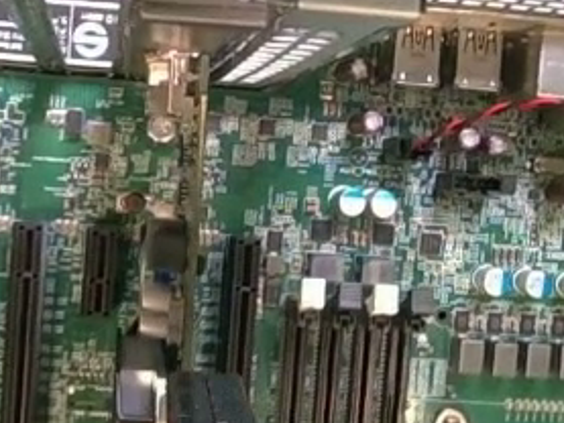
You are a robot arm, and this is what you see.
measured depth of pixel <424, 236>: 9.8 inches.
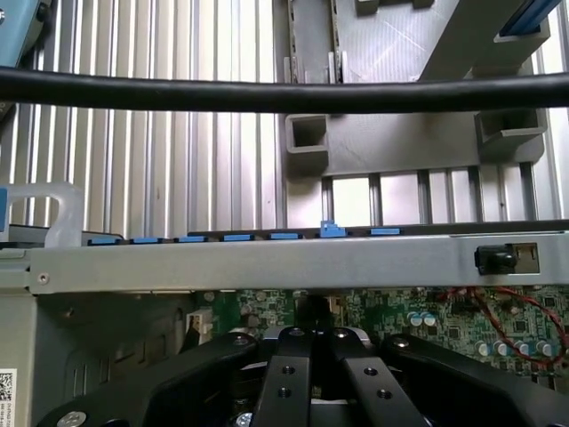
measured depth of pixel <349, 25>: 11.9 inches.
